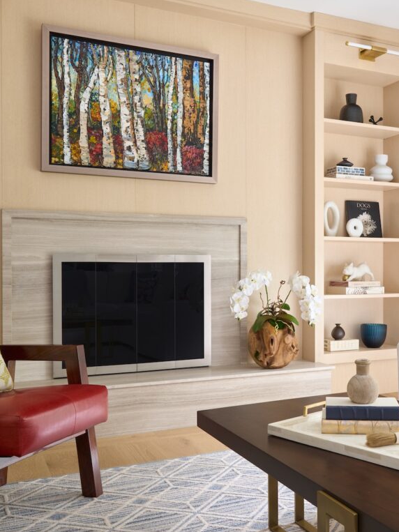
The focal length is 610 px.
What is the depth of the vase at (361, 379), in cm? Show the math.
Edge pixels: (362, 358), (362, 404)
True size ≈ 13.5 cm
Size in the image = 404 - 358 = 46 px
Distance from the camera = focal length · true size / size in the image = 610 · 13.5 / 46 = 179.0 cm
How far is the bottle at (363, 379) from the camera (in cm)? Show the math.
Edge pixels: (362, 358), (362, 404)
True size ≈ 13.5 cm
Size in the image = 404 - 358 = 46 px
Distance from the camera = focal length · true size / size in the image = 610 · 13.5 / 46 = 179.0 cm
